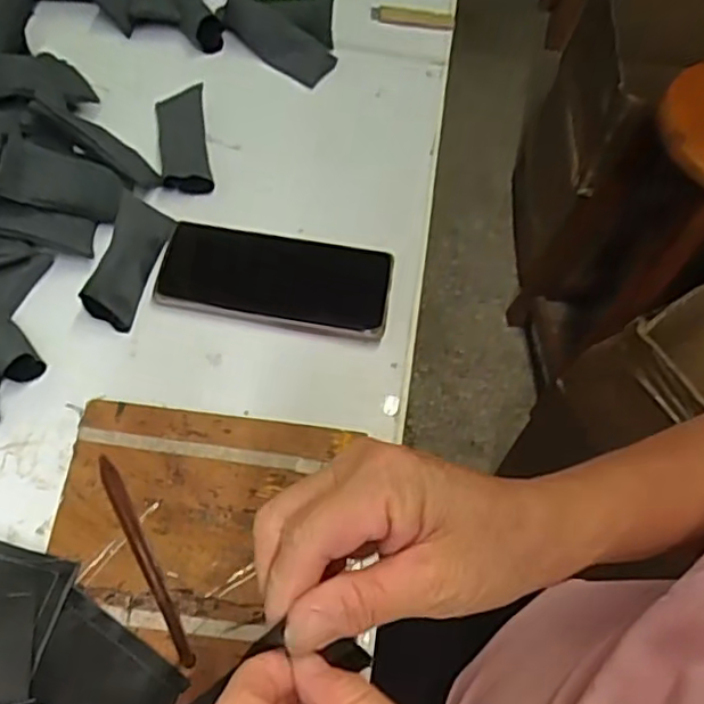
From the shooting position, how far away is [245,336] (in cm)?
49.1

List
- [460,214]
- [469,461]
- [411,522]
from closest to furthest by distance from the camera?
[411,522] → [469,461] → [460,214]

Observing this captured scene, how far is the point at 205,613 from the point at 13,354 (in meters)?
0.202

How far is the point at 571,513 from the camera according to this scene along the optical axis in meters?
0.260

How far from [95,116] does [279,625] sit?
0.510 metres

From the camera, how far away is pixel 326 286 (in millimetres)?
571

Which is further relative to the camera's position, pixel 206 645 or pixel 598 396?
pixel 598 396

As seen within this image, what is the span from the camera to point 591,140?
1.333 meters

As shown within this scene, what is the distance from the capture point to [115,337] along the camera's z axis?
1.565 ft

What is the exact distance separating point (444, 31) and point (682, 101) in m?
0.461

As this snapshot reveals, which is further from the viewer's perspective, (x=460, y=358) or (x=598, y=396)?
(x=460, y=358)

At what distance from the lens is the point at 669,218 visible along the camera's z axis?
132.3cm

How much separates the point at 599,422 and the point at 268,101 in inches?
25.87

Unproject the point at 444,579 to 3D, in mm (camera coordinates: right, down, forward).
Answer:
(30, 76, 231)

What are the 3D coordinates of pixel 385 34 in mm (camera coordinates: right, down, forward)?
(24, -279, 712)

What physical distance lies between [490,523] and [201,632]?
19.5cm

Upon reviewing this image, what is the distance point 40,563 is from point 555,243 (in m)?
1.280

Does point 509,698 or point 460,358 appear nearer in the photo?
point 509,698

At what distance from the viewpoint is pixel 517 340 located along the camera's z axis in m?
1.523

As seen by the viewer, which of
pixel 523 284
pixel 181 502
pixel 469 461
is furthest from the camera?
pixel 523 284

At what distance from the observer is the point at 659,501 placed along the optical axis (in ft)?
0.945

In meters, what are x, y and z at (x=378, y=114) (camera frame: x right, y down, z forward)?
(0.018, -0.202, 0.679)

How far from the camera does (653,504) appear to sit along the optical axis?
28.5 cm
